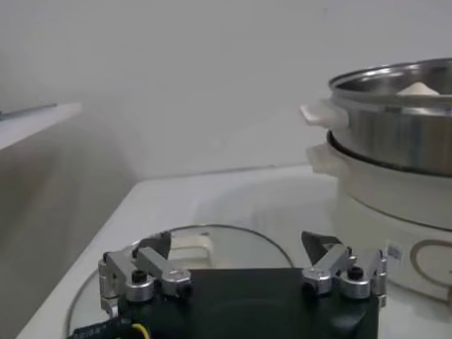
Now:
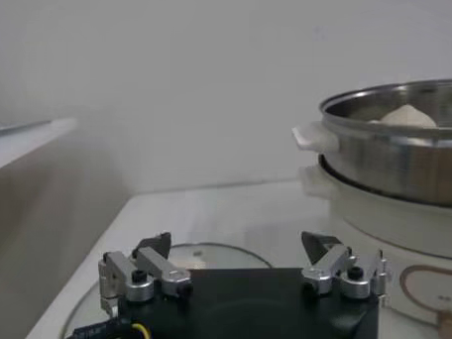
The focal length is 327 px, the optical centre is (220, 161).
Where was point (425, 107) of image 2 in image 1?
[437, 85]
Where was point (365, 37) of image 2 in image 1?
[374, 18]
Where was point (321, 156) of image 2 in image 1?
[330, 132]
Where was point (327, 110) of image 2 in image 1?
[336, 86]
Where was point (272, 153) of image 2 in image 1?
[278, 137]
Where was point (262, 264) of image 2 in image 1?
[271, 246]
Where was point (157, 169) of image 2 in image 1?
[163, 155]
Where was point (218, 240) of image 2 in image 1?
[225, 222]
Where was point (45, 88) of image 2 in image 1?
[50, 73]
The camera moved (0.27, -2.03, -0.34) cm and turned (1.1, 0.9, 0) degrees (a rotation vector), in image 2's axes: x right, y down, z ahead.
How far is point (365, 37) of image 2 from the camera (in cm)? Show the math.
Same point in image 1: (374, 18)
Lens distortion: small
Without the rotation = (374, 18) rotated by (-1.1, -0.9, 0) degrees = (367, 26)
Parallax in y = 26 - 37 = -11 px
Pixels from centre = 26 - 161 = -135 px
Depth = (focal length * move down - pixels from centre * move ahead) / parallax = (327 * (-2.03) - (-135) * (-0.34)) / (-11) = (-663.81 - 45.9) / (-11) = -709.71 / (-11) = 64.5 cm
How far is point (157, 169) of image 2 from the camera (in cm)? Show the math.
Same point in image 1: (163, 155)
Lens distortion: small
Without the rotation = (163, 155) rotated by (-1.1, -0.9, 0) degrees = (158, 161)
Parallax in y = 161 - 169 = -8 px, too small to triangulate
Depth ~ 76.4 cm
